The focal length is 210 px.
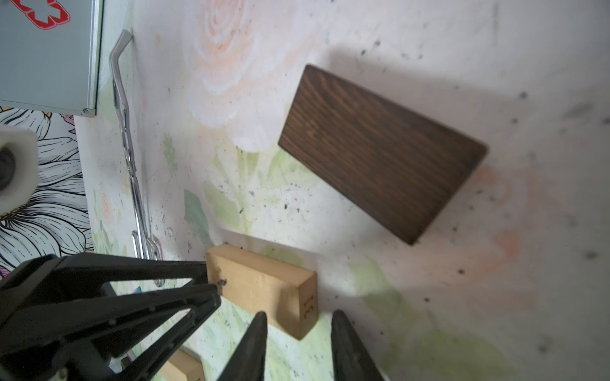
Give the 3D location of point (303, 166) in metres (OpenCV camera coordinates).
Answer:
(0.002, -0.015, 0.098)

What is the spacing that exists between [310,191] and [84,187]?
637 millimetres

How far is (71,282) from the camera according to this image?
0.12 meters

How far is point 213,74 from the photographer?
0.13 m

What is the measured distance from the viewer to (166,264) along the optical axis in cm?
13.5

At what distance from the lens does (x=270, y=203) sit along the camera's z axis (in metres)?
0.11

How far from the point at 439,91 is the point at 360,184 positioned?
3.4 centimetres

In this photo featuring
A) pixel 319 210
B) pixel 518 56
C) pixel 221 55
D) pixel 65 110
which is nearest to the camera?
pixel 518 56

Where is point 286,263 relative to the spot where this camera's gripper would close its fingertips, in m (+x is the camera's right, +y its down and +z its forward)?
(-0.005, -0.021, 0.017)

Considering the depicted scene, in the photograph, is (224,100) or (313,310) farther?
(224,100)

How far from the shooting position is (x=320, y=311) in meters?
0.10

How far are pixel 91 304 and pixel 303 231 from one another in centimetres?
10.2

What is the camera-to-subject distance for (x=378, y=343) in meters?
0.09

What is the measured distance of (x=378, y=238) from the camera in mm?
81

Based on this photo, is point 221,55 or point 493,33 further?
point 221,55

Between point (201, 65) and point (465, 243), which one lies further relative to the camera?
point (201, 65)

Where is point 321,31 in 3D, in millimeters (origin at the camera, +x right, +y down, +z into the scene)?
(9, -63, 84)

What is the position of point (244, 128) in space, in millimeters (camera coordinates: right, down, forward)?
(-30, -38, 119)

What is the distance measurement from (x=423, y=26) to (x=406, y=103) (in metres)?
0.02

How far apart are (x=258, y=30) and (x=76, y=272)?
0.15 meters

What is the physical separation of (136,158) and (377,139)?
0.27 m

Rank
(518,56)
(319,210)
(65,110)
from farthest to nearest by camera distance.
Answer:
(65,110) > (319,210) > (518,56)

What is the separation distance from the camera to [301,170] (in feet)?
0.33

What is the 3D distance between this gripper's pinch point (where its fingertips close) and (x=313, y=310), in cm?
1.0

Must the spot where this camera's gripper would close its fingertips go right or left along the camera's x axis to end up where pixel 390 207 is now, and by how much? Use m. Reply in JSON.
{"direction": "right", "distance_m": 0.028}

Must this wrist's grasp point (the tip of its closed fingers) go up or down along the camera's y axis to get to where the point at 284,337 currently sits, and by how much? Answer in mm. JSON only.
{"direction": "down", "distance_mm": 21}

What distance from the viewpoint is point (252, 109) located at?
11.4 centimetres
